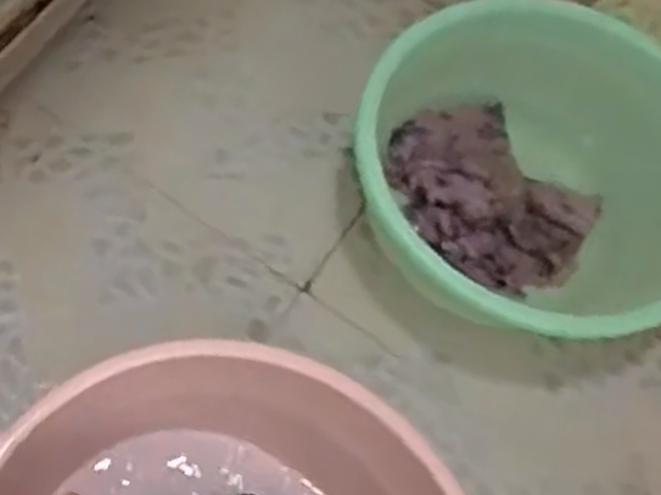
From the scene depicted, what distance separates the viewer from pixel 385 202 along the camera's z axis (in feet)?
2.33

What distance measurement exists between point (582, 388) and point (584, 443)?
0.04 meters

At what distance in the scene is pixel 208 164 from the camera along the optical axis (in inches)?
30.64

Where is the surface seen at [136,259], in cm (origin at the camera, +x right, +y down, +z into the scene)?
(-14.9, 0.9, 72.1)

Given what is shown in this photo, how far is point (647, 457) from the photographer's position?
80.3 centimetres

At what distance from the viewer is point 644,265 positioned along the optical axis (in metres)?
0.79

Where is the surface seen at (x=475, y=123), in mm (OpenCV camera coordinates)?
(109, -103, 853)

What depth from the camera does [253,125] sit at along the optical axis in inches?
31.79

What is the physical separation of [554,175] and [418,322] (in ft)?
0.54

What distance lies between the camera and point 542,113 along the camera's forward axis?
2.760ft

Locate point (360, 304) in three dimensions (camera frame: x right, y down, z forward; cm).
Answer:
(1.7, 4.5, 78.3)

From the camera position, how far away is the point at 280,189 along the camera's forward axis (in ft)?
2.63

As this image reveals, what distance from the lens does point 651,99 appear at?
784 mm

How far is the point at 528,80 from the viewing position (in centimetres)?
84.4
